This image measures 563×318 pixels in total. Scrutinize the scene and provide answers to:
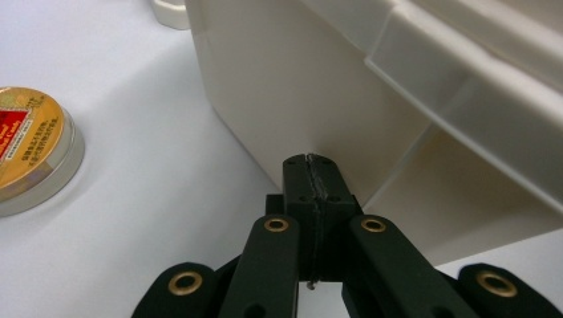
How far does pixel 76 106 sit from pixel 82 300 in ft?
0.40

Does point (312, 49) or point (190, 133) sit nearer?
point (312, 49)

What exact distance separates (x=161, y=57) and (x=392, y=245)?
0.22m

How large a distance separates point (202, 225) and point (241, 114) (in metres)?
0.06

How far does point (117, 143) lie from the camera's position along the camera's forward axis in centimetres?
17.6

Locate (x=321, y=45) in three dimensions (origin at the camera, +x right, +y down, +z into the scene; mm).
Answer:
(11, -29, 72)

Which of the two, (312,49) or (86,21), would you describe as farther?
(86,21)

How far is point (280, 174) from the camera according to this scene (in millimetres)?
157

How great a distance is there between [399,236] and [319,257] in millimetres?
23

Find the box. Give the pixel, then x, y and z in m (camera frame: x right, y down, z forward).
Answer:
(25, 153), at (-0.127, -0.003, 0.142)

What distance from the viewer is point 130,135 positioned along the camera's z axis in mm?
180

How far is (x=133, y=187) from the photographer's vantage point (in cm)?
16.2

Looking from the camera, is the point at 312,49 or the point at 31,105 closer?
the point at 312,49

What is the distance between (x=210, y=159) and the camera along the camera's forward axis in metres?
0.18

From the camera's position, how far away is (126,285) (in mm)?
137

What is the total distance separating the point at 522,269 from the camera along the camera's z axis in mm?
157

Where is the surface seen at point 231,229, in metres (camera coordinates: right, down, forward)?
(-0.026, 0.039, 0.155)

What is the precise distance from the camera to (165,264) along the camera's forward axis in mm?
143
